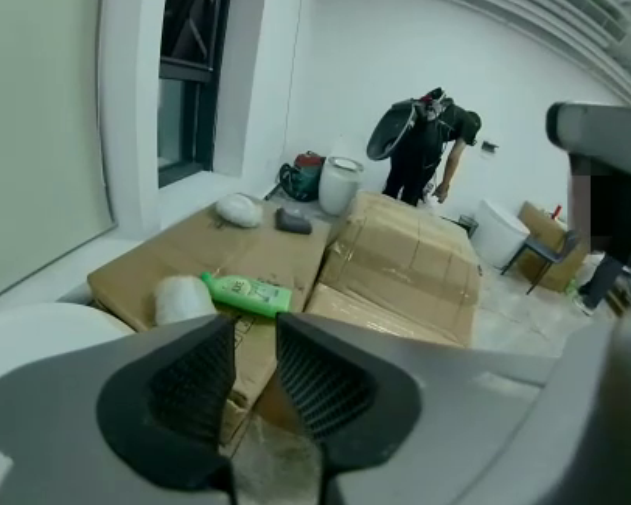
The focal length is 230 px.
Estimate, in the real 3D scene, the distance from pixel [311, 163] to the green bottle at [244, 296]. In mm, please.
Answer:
2221
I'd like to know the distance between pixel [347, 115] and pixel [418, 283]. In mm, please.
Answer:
2204
